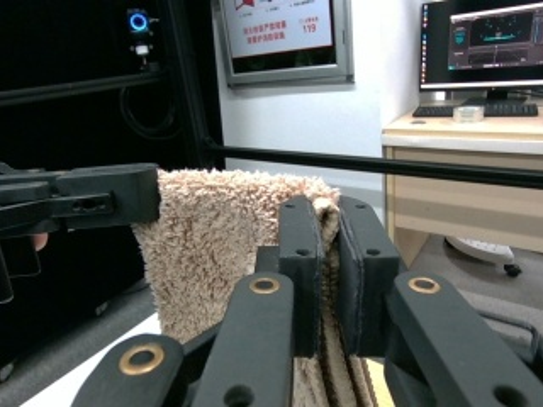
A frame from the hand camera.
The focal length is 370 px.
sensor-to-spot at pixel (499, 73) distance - 4.6 feet
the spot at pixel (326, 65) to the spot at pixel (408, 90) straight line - 1.3 feet
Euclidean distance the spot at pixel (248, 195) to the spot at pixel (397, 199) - 4.8 feet
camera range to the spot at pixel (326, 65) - 4.6 feet
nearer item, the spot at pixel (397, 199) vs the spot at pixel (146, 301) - The spot at pixel (397, 199)
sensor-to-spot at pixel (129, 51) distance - 4.8 feet
